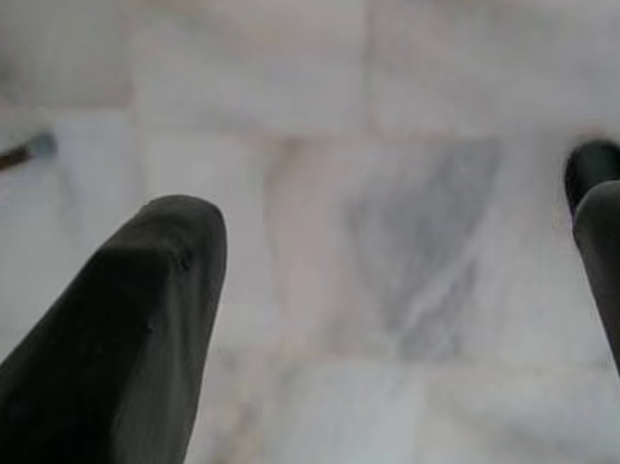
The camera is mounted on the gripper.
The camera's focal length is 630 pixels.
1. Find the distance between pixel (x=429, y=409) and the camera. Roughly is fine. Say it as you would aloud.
seventy centimetres
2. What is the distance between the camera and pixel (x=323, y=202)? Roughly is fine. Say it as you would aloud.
sixty-seven centimetres
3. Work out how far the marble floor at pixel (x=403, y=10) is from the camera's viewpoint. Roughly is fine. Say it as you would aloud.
sixty centimetres
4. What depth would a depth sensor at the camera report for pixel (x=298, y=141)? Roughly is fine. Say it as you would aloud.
sixty-six centimetres
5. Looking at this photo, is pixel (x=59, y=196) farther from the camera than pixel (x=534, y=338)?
yep
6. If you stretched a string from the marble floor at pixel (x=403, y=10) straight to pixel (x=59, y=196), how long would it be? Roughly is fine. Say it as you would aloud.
forty-nine centimetres
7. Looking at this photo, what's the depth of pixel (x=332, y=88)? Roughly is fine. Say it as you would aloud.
sixty-four centimetres
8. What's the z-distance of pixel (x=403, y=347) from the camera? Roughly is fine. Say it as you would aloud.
sixty-nine centimetres
